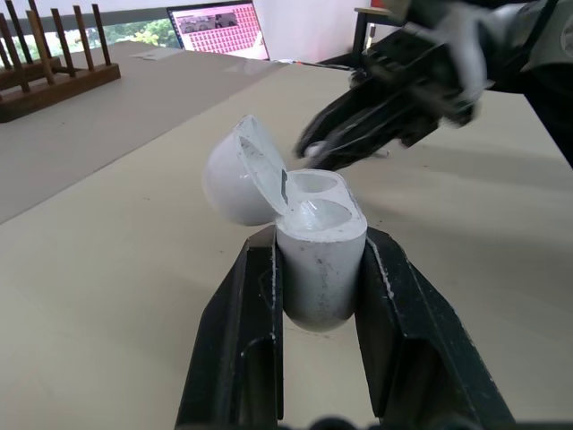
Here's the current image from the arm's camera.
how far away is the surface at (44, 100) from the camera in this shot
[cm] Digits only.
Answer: 37.8
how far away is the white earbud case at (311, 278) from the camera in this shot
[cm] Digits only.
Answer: 7.5
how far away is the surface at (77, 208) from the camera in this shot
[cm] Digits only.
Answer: 23.4
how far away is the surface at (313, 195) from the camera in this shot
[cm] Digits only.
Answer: 8.8
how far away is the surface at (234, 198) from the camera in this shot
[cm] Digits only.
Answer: 6.7
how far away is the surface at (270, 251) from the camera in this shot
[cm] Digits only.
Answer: 7.8
